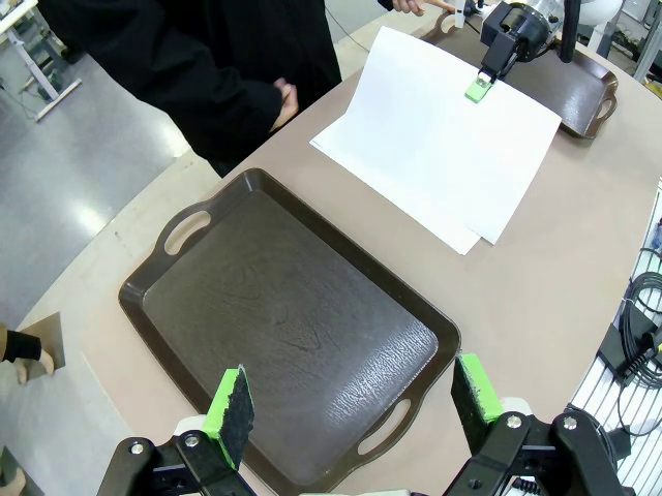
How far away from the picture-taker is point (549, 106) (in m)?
0.57

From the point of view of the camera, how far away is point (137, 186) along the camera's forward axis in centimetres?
175.1

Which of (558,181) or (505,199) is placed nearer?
(505,199)

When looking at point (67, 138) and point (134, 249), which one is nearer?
point (134, 249)

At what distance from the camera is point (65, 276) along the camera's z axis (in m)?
1.57

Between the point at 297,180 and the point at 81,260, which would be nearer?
the point at 297,180

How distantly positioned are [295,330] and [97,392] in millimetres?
1368

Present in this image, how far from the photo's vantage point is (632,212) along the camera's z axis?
0.48m

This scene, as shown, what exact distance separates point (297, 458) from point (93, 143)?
2.33 m

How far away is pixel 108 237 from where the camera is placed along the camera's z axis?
162.6cm

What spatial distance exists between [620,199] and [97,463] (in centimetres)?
190.0

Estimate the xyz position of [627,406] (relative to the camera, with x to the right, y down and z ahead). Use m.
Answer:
(0.537, 0.280, 0.474)

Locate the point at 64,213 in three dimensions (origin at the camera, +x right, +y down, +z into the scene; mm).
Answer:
(-1510, -217, 1756)

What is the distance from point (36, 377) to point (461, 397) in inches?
80.03

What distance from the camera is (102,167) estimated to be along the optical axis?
185.4cm

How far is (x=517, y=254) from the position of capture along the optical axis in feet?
1.56

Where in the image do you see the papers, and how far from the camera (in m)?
[445, 135], 0.487 m

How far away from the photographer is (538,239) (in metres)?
0.48
